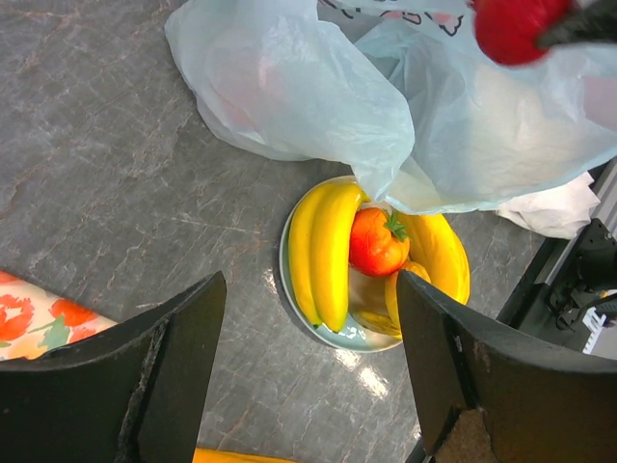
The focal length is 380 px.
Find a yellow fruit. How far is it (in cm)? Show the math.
Location: (301, 231)
Edge pixels: (302, 311), (313, 189)
Apparent size = sqrt((313 - 302)**2 + (311 - 189)**2) = 122 px
Actual size ~ 13.0 cm
Distance = focal length * actual size / apparent size = 380 * 13.0 / 122 = 40.5 cm
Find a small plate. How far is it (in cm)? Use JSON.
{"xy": [354, 338], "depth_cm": 42.4}
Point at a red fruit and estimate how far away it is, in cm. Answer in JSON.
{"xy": [508, 26], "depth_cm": 24.5}
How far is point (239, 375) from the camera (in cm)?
38.2
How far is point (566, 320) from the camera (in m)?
0.55
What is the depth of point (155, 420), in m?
0.08
